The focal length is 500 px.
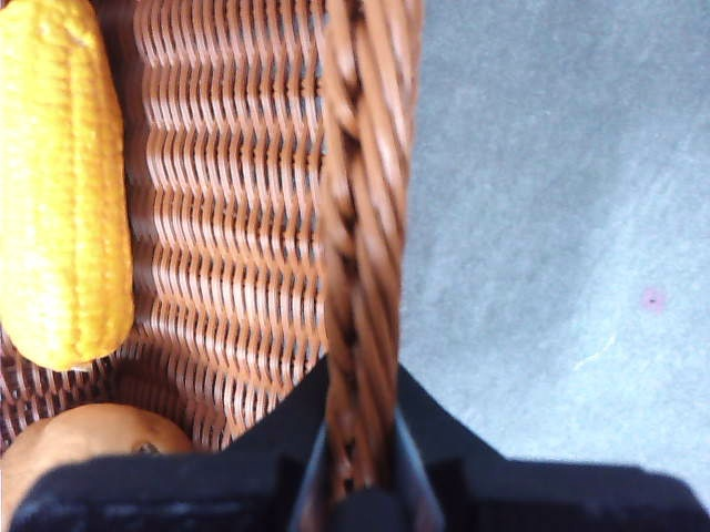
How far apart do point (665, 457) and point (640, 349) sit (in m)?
0.06

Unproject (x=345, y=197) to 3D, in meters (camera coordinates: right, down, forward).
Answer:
(-0.003, -0.012, 0.089)

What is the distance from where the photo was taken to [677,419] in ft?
0.80

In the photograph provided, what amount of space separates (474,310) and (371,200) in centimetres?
17.7

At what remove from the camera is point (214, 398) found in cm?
20.6

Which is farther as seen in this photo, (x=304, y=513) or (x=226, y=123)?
(x=226, y=123)

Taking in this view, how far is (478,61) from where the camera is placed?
8.88 inches

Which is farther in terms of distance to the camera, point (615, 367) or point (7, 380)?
point (615, 367)

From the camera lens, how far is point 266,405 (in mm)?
194

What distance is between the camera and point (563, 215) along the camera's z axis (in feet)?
0.76

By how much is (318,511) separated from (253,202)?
127mm

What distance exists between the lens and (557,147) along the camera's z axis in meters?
0.23

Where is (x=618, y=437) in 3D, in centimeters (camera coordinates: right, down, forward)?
(12.7, 8.6, 25.1)

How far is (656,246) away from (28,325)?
0.27 metres

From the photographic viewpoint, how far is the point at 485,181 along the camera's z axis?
236mm

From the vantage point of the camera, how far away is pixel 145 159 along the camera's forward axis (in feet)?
0.68

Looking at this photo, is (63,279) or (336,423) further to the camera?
(63,279)
